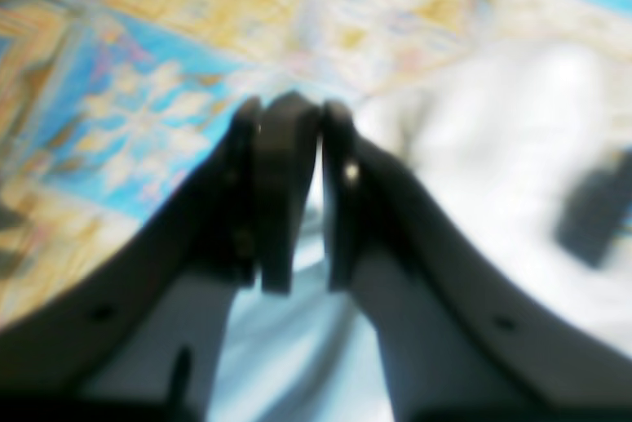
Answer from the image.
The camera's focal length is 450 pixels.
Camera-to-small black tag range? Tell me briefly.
Roughly 21.6 cm.

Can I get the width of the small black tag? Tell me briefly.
2.8 cm, roughly.

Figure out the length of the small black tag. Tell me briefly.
About 6.0 cm.

